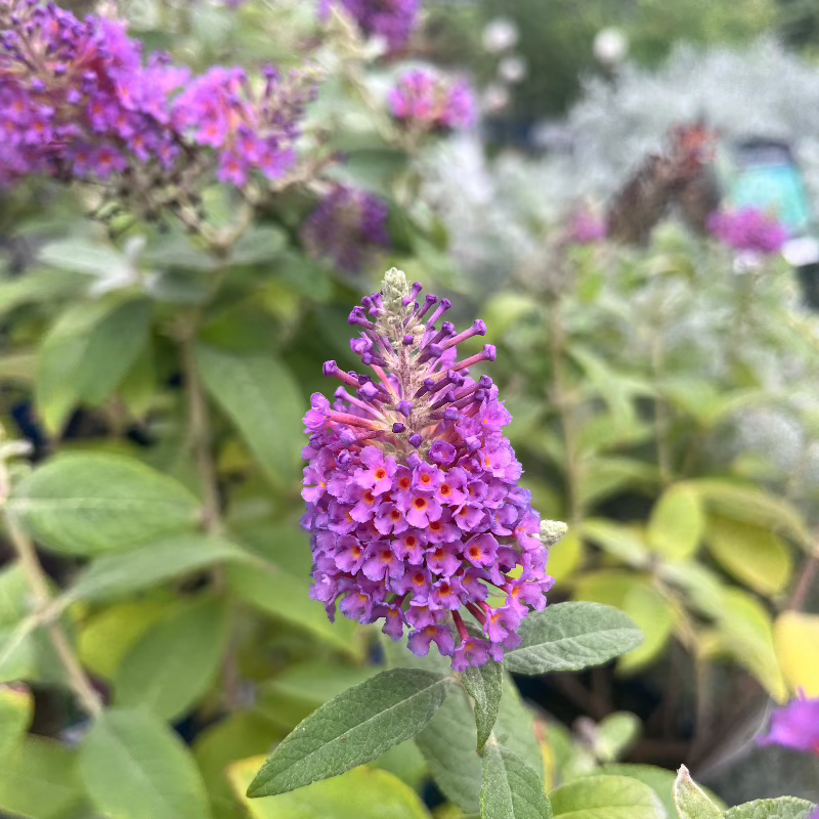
distance between the green leaf seen at (352, 730) and the purple flower spike seen at (422, 490): 63 millimetres
the green leaf seen at (352, 730) depth: 288 millimetres
foreground pick, the purple flower spike seen at (422, 490) vs the point at (127, 70): The purple flower spike seen at (422, 490)
the point at (560, 642) camera distance: 301 millimetres
the point at (283, 564) distance to camera: 409 millimetres
camera depth of the point at (71, 492): 359 millimetres
3D dist the point at (71, 492) to the point at (560, 642): 158 millimetres
distance from the point at (127, 70) to the point at (283, 564): 172 millimetres
